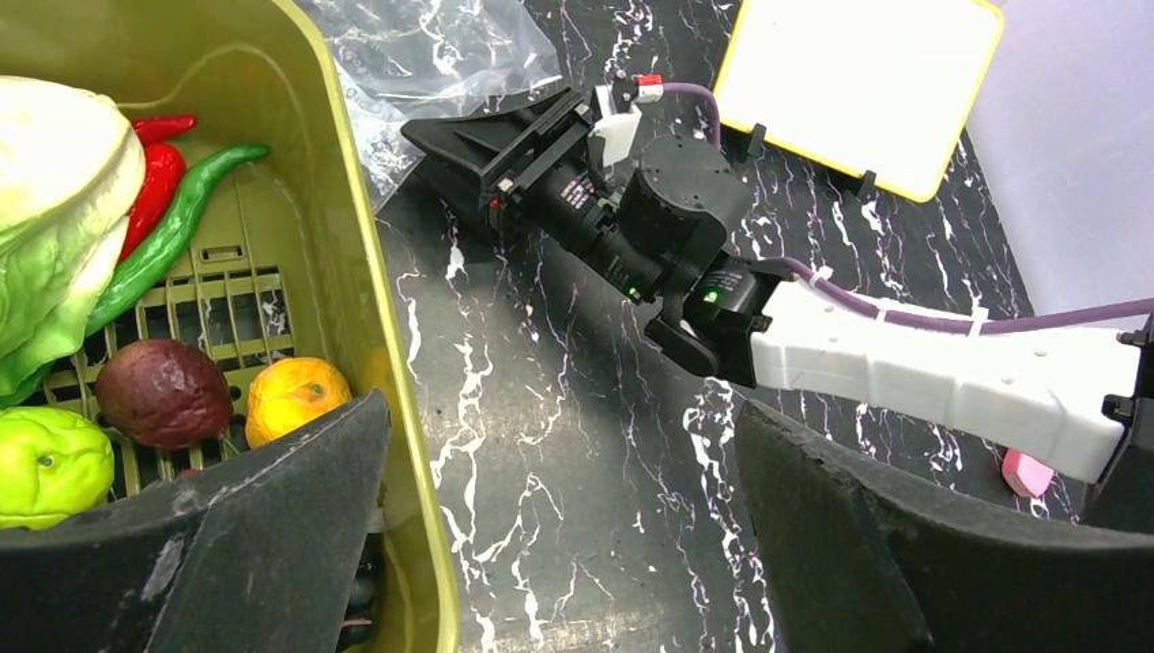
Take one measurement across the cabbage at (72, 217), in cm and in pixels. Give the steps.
Real size ≈ 13.1 cm
Edges: (72, 89), (72, 353)
Apparent size = 353 − 89 = 264 px
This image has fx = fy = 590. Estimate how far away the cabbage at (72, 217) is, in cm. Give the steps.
Distance from the camera = focal length × real size / apparent size = 590 × 13.1 / 264 = 29.3 cm
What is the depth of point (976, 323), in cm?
31.5
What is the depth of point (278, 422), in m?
0.305
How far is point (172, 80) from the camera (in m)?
0.332
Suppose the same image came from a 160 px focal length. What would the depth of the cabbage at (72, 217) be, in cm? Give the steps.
Distance from the camera = focal length × real size / apparent size = 160 × 13.1 / 264 = 7.9 cm
